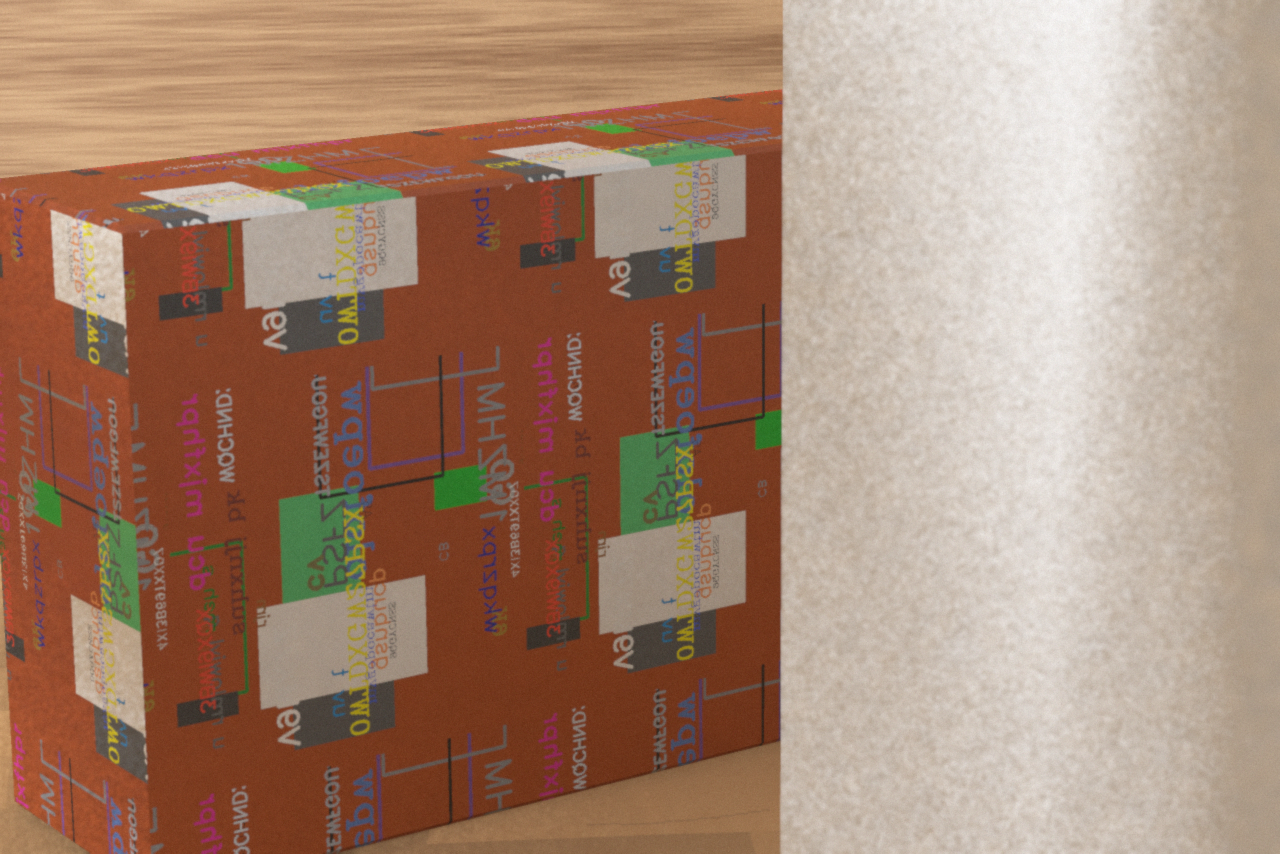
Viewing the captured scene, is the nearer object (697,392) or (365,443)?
(365,443)

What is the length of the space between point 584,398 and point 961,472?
179 millimetres

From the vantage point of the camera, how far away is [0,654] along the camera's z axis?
506 mm

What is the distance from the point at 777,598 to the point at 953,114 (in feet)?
0.701

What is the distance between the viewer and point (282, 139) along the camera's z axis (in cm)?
72.8

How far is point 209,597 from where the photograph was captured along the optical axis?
1.330 ft

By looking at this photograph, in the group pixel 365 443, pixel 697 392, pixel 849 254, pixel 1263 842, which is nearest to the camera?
pixel 1263 842

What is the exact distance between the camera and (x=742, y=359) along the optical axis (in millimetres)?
446

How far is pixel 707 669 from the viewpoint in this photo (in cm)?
45.4

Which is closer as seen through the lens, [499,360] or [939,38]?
[939,38]

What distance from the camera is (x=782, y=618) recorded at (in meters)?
0.276

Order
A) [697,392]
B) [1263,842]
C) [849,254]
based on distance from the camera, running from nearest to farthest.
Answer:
[1263,842] → [849,254] → [697,392]

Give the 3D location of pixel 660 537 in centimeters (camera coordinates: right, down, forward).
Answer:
(0.3, 1.5, 44.4)

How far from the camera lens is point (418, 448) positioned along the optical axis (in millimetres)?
419

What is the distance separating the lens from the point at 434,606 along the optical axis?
42.5 cm

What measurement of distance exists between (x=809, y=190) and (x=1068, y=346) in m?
0.030

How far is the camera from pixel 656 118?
0.465 meters

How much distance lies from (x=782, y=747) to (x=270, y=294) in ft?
0.469

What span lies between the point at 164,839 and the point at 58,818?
28 mm

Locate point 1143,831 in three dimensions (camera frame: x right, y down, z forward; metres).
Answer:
(0.038, 0.031, 0.247)

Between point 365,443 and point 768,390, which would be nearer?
point 365,443

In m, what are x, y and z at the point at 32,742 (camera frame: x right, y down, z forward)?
(-0.080, 0.042, 0.434)

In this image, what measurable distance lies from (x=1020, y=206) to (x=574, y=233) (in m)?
0.184
